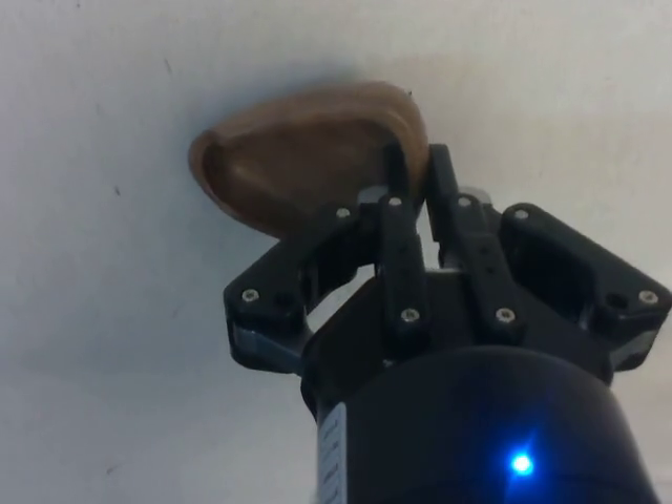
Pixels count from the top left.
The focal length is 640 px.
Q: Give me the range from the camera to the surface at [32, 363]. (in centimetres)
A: Maybe 38.7 centimetres.
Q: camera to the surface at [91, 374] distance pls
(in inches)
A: Somewhere near 15.6 inches.
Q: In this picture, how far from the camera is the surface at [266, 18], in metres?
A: 0.260 metres, roughly.
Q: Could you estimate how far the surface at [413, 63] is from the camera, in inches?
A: It's 10.9 inches away.
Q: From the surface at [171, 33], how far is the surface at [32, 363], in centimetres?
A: Somewhere around 23.0 centimetres.
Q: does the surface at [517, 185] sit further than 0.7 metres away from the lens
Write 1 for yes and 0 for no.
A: 0
